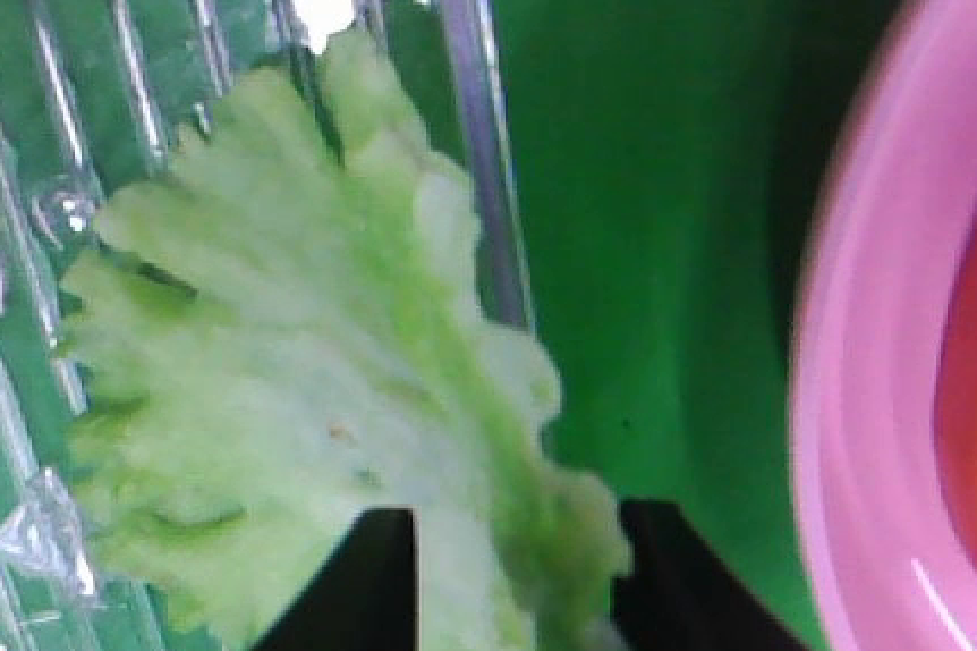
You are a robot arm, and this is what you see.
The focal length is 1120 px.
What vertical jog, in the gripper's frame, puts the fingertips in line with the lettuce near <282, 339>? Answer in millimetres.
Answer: 13 up
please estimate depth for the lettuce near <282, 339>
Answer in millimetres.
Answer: 151
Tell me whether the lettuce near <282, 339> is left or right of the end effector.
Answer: left
